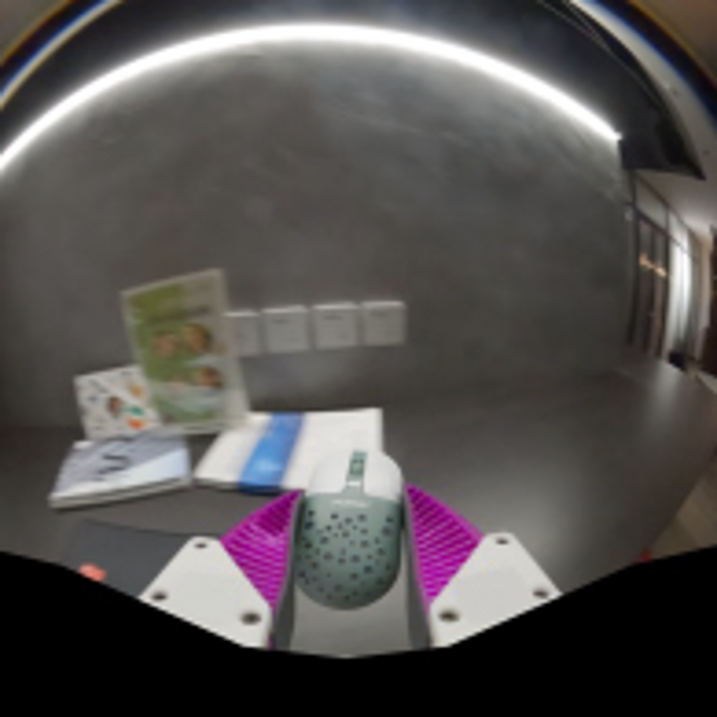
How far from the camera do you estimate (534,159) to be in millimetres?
649

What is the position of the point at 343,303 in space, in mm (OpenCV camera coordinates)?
(-30, -114, 656)

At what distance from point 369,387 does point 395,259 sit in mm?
288

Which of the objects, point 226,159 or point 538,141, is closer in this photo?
point 226,159

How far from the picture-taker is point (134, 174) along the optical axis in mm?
468

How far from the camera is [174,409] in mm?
570

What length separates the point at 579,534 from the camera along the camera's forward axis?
1.068ft

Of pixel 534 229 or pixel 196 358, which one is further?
pixel 534 229

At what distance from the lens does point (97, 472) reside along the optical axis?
1.371 ft

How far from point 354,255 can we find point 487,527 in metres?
0.55

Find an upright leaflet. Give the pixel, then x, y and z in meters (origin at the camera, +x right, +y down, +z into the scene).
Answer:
[182,343], at (-0.327, -0.029, 0.535)

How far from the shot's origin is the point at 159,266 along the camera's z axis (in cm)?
54.9

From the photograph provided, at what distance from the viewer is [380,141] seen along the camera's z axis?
0.57m

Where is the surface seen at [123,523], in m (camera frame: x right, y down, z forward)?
(-0.358, 0.252, 0.339)

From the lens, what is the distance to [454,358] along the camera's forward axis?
74.6 centimetres

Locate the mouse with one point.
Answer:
[343, 549]

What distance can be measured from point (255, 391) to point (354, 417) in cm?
22.6

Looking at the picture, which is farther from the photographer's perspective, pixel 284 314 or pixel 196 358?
pixel 284 314

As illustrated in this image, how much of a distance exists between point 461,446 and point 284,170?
0.64 m
